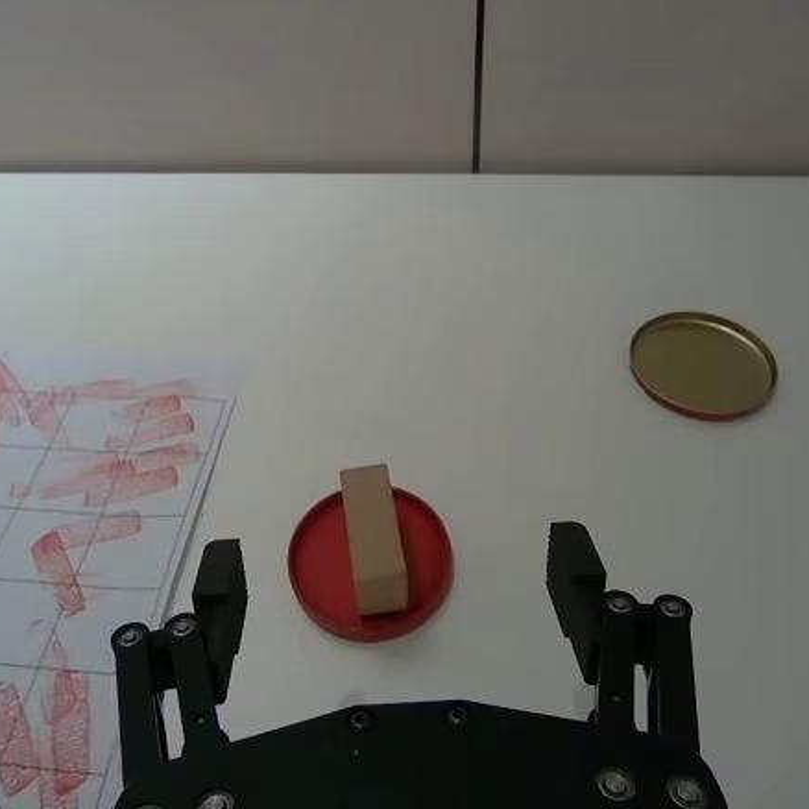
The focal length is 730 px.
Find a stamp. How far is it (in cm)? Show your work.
Pixel: (374, 538)
Edge pixels: (364, 466), (385, 614)
Span in pixels = sqrt((385 - 364)**2 + (614 - 466)**2) = 149 px
Actual span ~ 5.4 cm
Distance = focal length * actual span / span in pixels = 730 * 5.4 / 149 = 26.5 cm
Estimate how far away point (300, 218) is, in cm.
42.0
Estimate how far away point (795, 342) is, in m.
0.343
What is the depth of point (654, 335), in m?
0.347
